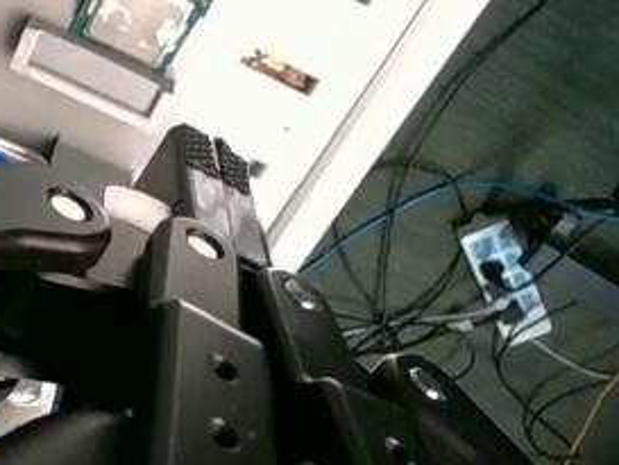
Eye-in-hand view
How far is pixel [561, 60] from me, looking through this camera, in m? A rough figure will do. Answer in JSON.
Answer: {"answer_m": 1.3}
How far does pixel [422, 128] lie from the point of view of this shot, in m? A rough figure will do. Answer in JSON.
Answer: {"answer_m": 1.3}
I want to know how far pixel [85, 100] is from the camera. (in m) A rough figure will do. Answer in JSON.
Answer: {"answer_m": 0.3}
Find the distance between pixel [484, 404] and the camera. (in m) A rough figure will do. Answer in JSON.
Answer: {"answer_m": 1.6}
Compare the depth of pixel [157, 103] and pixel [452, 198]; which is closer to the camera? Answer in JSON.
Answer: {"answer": "pixel [157, 103]"}
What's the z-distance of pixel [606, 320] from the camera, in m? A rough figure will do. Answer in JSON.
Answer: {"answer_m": 1.5}
